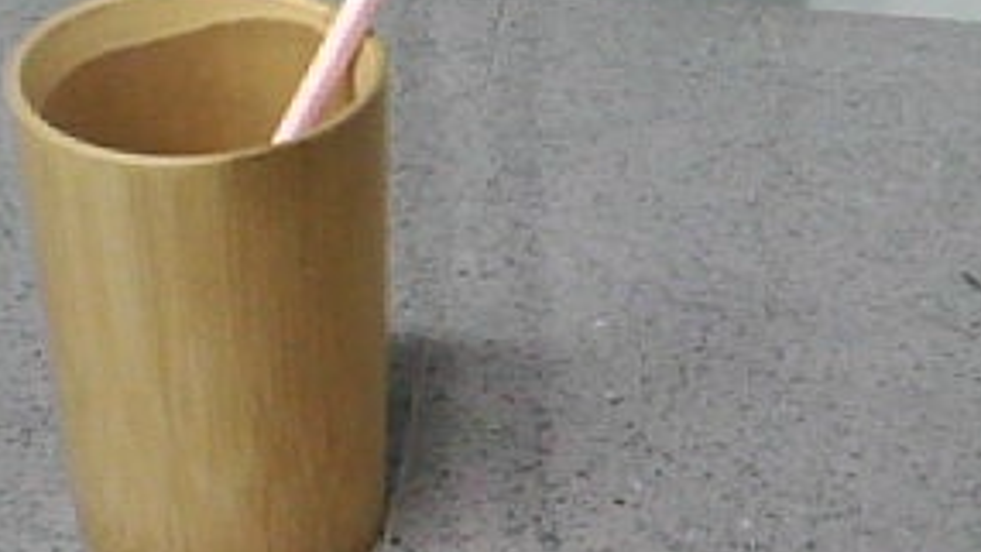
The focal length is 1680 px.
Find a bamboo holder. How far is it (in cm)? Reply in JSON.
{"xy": [207, 296], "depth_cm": 34.8}
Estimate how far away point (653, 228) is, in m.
0.558
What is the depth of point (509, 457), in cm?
46.3
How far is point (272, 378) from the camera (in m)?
0.367
